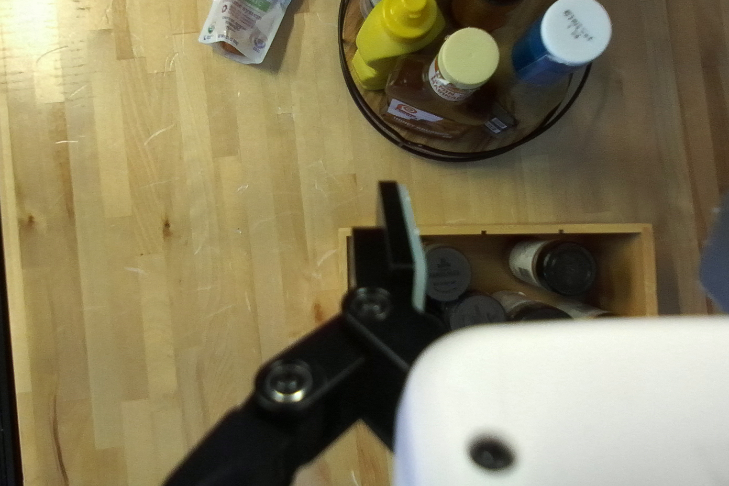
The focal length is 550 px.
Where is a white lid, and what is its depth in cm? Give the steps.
Pixel: (576, 19)
Edges: (549, 53), (603, 6)
Size in the image = √((603 − 549)² + (53 − 6)²) = 72 px
Actual size ≈ 4.2 cm
Depth = focal length × actual size ÷ size in the image = 550 × 4.2 ÷ 72 = 32.1 cm
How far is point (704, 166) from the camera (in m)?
0.558
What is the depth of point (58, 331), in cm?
54.1
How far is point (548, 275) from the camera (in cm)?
43.8
